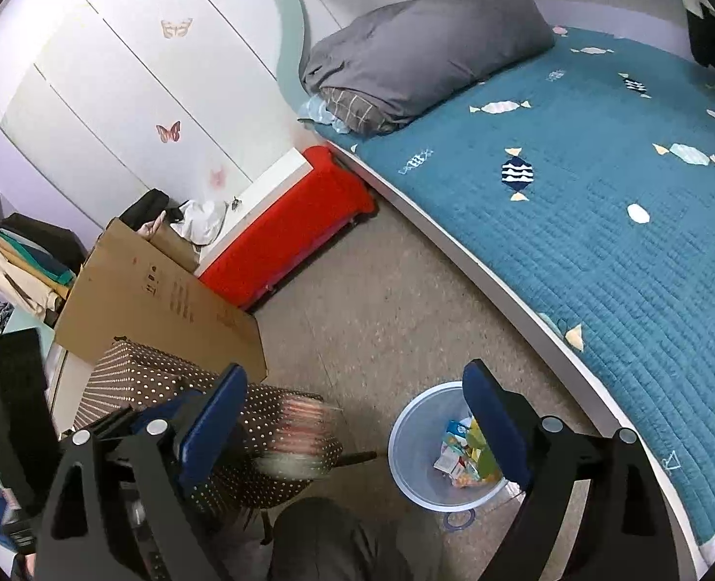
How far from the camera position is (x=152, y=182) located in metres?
1.140

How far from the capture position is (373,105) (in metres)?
0.705

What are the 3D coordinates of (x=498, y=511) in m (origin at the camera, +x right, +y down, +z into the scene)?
(0.342, 0.542, 0.524)

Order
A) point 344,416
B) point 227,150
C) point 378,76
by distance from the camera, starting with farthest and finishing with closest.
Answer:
point 227,150, point 344,416, point 378,76

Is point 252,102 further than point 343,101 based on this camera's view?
Yes

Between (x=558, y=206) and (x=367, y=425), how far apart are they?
76.3cm

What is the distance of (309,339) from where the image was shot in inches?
45.25

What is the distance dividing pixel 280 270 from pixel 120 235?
0.710 m

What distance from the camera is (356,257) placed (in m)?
1.250

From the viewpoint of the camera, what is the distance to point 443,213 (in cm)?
53.9

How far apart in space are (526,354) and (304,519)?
65.9 cm

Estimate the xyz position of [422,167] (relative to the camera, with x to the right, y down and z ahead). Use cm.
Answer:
(14.8, -27.9, 63.5)

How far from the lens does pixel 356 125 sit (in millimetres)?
774

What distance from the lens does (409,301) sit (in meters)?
0.998

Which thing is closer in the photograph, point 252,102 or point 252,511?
point 252,511

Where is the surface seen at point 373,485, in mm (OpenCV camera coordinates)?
(46, 558, 731)

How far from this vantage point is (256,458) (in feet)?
1.111

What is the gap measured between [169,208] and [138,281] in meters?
0.535

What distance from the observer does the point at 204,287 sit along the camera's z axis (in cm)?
115.5

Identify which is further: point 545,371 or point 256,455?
point 545,371

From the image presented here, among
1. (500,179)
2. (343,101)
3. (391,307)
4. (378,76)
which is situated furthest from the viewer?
(391,307)

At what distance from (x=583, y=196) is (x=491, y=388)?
471mm

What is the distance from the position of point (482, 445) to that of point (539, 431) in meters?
0.663
